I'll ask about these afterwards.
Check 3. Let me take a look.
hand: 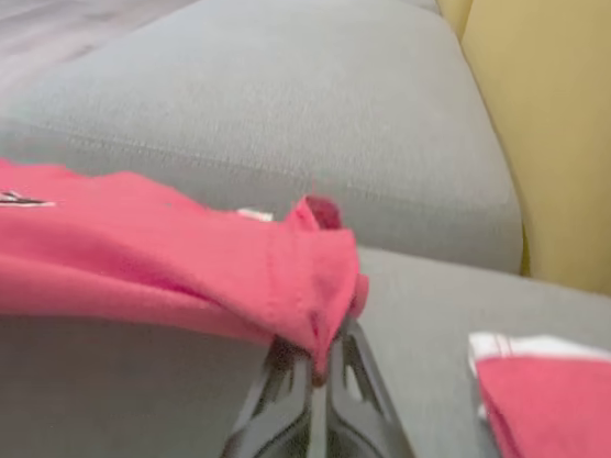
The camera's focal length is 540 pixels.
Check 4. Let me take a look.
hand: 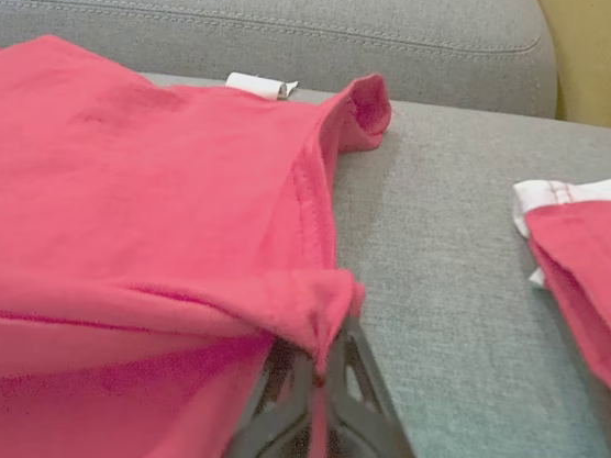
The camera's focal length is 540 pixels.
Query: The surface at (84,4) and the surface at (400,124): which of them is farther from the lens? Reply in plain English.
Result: the surface at (84,4)
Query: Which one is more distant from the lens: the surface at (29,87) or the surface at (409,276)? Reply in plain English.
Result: The surface at (29,87), it's more distant.
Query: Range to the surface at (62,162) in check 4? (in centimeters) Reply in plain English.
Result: 18.9 centimeters or so.
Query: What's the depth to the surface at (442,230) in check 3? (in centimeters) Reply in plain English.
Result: Approximately 50.1 centimeters.
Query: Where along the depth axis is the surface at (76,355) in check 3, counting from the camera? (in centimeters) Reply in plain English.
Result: Maybe 21.5 centimeters.
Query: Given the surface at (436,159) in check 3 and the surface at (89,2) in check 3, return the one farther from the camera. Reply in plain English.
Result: The surface at (89,2) in check 3 is deeper.
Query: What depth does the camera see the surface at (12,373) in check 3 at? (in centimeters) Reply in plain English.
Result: Estimated at 20.1 centimeters.
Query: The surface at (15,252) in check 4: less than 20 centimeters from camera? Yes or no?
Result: Yes.
